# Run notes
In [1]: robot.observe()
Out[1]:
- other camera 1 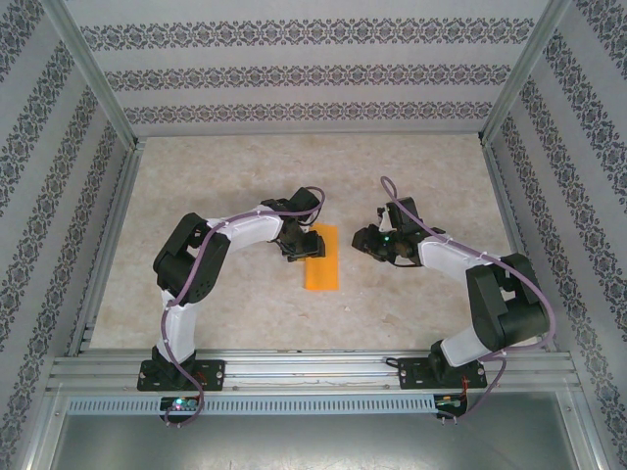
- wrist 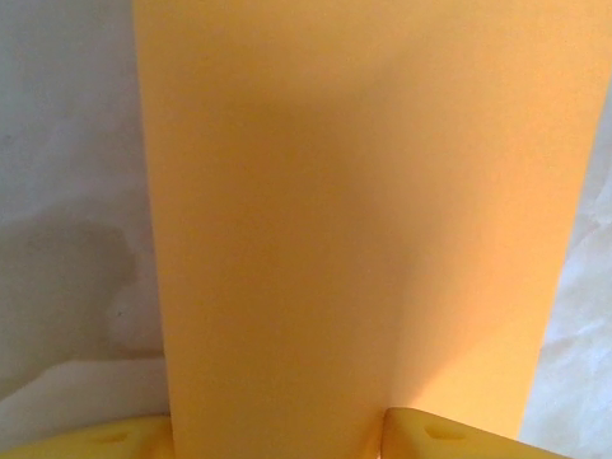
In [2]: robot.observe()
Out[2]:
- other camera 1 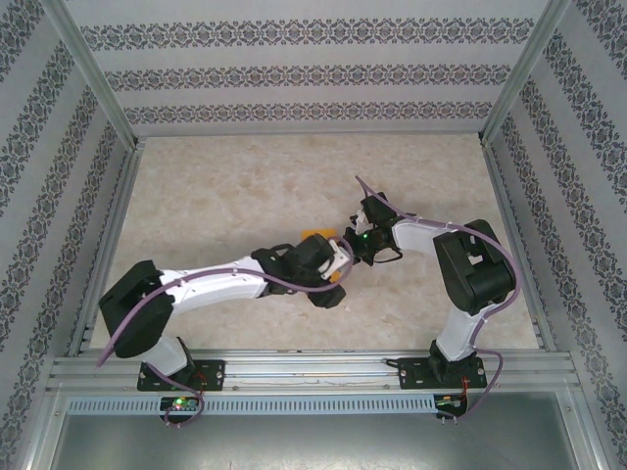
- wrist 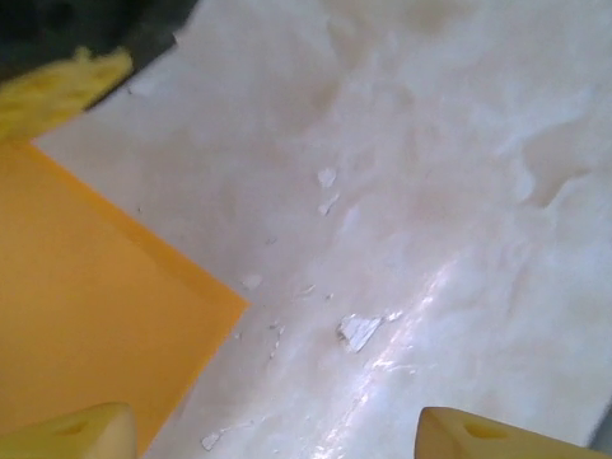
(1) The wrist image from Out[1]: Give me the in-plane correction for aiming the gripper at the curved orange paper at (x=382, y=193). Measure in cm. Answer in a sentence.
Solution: The sideways and vertical offset from the gripper's axis to the curved orange paper at (x=382, y=193) is 2 cm to the right and 4 cm up.
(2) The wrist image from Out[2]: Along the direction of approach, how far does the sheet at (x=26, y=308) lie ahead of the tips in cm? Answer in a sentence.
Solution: The axial distance from the jaws to the sheet at (x=26, y=308) is 7 cm.
